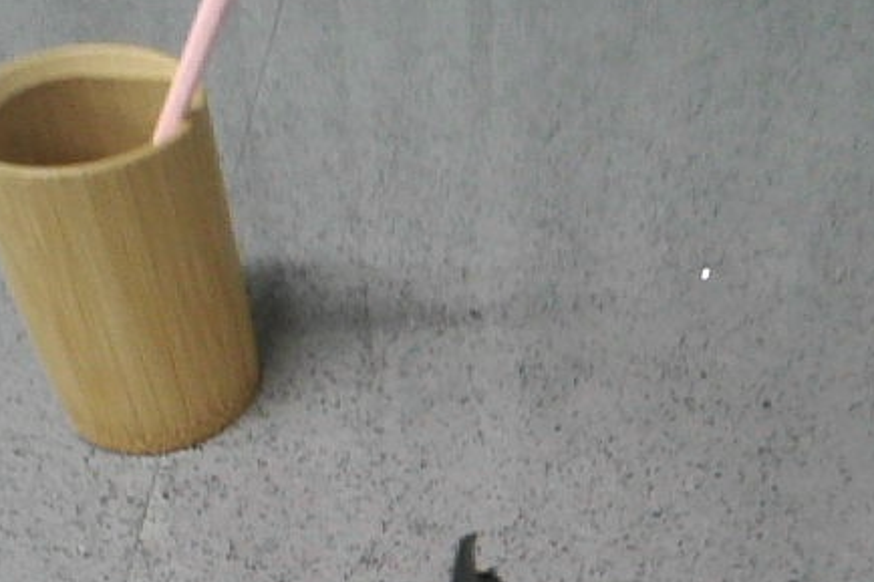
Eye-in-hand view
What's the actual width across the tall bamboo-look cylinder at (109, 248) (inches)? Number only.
3.1
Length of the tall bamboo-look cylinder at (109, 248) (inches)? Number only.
5.8
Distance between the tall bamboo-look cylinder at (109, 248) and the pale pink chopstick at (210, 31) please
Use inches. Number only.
2.9
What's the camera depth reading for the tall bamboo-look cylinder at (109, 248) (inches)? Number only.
12.3
